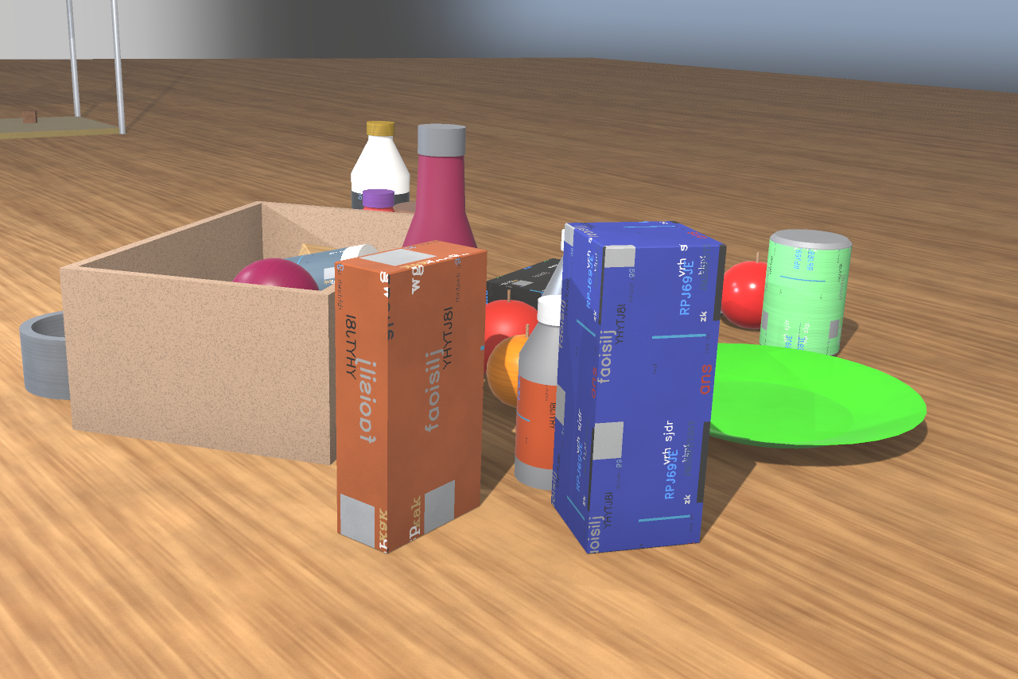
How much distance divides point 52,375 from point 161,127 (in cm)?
189.7

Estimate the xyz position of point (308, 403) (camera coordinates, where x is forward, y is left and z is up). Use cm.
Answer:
(75.7, 13.6, -4.3)

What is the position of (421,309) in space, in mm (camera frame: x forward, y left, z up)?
(626, 49, 17)

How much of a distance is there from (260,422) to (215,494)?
0.071 metres

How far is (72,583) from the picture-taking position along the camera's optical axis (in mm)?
601

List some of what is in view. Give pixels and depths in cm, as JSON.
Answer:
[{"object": "box", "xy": [409, 389], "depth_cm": 63.1}]

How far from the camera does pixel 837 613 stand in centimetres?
59.9

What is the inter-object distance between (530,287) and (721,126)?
210.9cm

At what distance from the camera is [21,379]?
91.0 cm

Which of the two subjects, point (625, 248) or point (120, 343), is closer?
point (625, 248)

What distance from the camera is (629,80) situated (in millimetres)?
4948

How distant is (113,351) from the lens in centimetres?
78.4

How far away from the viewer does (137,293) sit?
30.18 inches

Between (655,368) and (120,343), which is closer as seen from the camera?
(655,368)

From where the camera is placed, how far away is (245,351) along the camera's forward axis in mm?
758

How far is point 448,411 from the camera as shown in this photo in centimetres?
66.5

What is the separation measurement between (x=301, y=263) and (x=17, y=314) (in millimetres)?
363

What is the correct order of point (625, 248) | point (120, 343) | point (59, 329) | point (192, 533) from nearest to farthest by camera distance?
point (625, 248) < point (192, 533) < point (120, 343) < point (59, 329)
